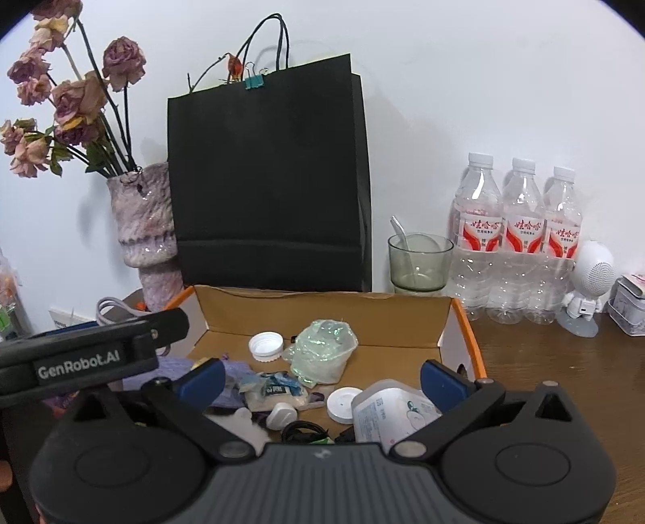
Does the spot at pixel (421, 317) appear closer to the camera than the spot at pixel (241, 339) in this picture?
a: Yes b: No
a
Does the spot at pixel (531, 366) appear closer to the camera than the spot at pixel (456, 268) in this picture?
a: Yes b: No
a
Does the spot at pixel (510, 456) appear closer to the camera than the spot at pixel (478, 177) in this picture?
a: Yes b: No
a
Tell me the distance from the viewpoint to the spot at pixel (282, 34).
a: 19 cm b: 7 cm c: 11 cm d: 31 cm
d
Estimate the true distance between the spot at pixel (478, 177) and the spot at pixel (456, 268).
a: 35 cm b: 21 cm c: 12 cm
c
